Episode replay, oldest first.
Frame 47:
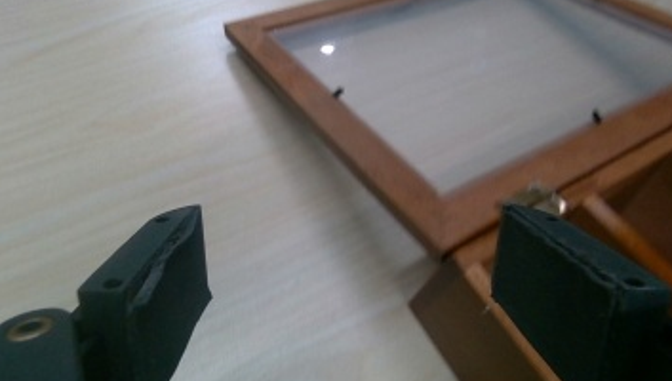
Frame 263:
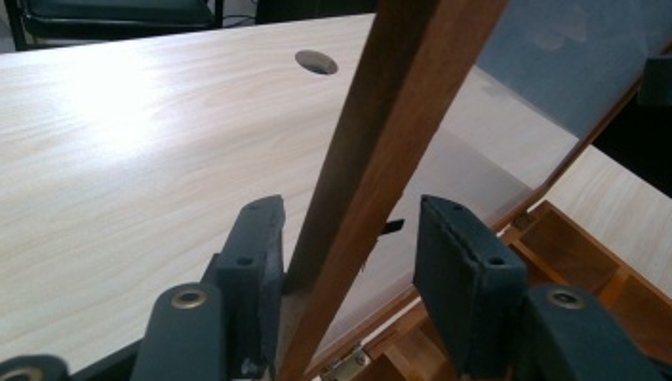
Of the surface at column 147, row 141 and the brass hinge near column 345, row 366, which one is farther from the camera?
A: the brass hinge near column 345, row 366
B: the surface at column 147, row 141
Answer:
B
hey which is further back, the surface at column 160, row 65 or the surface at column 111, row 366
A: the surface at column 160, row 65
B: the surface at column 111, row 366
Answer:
A
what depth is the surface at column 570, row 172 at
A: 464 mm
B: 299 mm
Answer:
A
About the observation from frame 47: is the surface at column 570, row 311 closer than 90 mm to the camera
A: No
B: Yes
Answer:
B
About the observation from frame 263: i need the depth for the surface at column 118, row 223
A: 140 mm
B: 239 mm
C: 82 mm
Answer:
B
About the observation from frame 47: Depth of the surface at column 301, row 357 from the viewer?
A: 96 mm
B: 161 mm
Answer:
B
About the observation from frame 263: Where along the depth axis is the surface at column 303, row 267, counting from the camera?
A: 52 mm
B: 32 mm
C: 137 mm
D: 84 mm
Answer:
D
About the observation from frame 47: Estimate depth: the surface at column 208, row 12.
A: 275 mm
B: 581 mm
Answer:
A
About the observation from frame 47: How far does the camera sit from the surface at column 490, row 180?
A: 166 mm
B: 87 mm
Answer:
A
